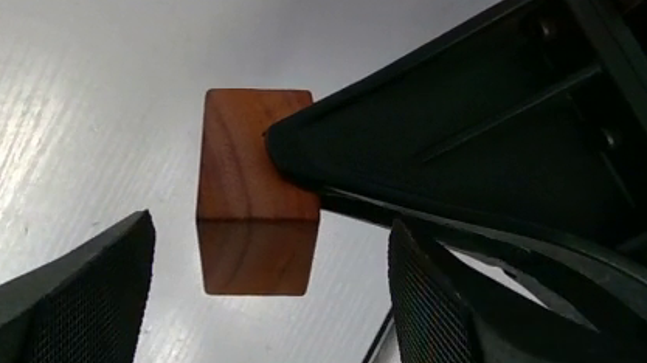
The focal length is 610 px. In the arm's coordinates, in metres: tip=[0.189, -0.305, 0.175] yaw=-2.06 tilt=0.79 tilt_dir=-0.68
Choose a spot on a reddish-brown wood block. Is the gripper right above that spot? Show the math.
Reddish-brown wood block: pixel (256, 219)
Going straight down, the gripper lands at: (266, 226)
Gap right in the image ≈ -0.003 m
Gap up in the image ≈ 0.003 m
Image right, in the arm's axes = (cos(yaw), sin(yaw)) = (cos(-2.06), sin(-2.06)) = (-0.470, -0.883)
Image up, in the arm's axes = (-sin(yaw), cos(yaw)) = (0.883, -0.470)
Move = gap right · image right + gap up · image up = -0.003 · (-0.470, -0.883) + 0.003 · (0.883, -0.470) = (0.004, 0.001) m
New position = tip + move = (0.189, -0.305) + (0.004, 0.001) = (0.193, -0.304) m
Distance to move = √(0.004² + 0.001²) = 0.004 m
Lined up (within 0.02 m)? 0.004 < 0.02, so yes
